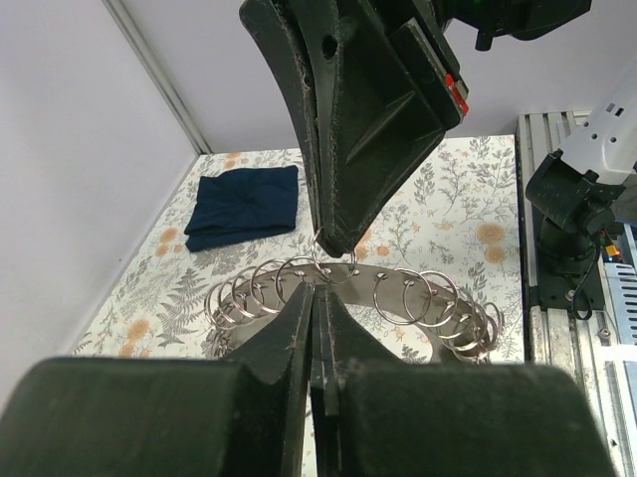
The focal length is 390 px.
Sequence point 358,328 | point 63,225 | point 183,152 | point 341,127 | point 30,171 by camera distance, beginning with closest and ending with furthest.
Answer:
point 358,328 → point 341,127 → point 30,171 → point 63,225 → point 183,152

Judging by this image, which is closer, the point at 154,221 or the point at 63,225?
the point at 63,225

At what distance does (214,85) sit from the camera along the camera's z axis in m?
0.850

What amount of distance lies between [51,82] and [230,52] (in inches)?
12.78

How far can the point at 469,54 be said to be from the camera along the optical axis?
67.2 cm

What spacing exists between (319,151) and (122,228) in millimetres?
753

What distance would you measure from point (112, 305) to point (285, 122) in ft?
1.716

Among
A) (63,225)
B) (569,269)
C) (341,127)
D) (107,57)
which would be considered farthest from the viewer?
(107,57)

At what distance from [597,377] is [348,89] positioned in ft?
1.472

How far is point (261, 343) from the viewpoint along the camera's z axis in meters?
0.087

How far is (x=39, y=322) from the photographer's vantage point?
2.090 ft

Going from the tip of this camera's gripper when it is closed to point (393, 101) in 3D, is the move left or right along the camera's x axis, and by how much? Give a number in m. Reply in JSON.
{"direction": "right", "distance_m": 0.037}

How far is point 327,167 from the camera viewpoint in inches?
5.89

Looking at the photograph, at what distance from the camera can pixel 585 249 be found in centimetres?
49.0

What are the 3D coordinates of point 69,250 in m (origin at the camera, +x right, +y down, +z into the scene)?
(-0.447, 0.012, 0.681)

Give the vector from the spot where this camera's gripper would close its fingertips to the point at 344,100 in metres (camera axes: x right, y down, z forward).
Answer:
(0.014, -0.077, 0.008)

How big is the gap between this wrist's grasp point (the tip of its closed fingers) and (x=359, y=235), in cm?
2.9

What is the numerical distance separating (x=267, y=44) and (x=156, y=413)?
0.577 feet

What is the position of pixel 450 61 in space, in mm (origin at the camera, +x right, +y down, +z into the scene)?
(58, -82, 173)

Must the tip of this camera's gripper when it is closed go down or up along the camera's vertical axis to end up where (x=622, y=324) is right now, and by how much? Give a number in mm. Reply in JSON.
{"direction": "down", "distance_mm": 76}

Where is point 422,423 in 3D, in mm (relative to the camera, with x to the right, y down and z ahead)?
(8, 14, 30)

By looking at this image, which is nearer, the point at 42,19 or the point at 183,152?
the point at 42,19

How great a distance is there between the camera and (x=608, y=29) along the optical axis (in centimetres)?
59.5

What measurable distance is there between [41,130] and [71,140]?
0.168 feet

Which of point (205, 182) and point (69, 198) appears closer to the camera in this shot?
point (69, 198)

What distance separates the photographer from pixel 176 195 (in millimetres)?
880

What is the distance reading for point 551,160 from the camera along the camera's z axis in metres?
0.440
